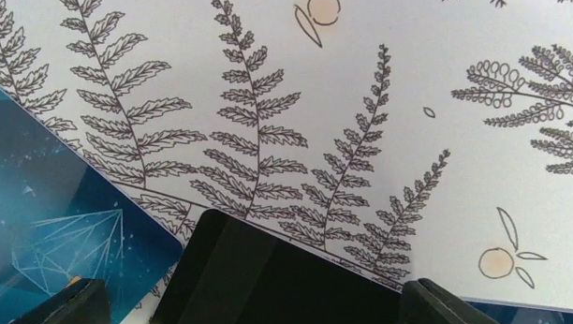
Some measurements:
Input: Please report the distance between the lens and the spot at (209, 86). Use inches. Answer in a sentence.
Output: The spot at (209, 86) appears at a camera distance of 3.5 in.
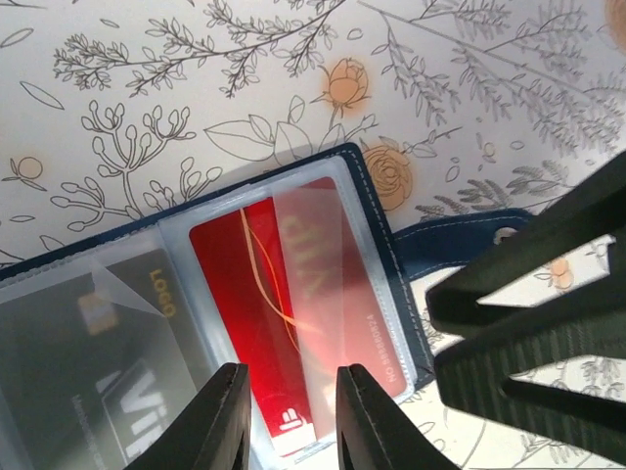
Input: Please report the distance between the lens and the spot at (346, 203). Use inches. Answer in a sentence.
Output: The spot at (346, 203) appears at a camera distance of 6.2 in.
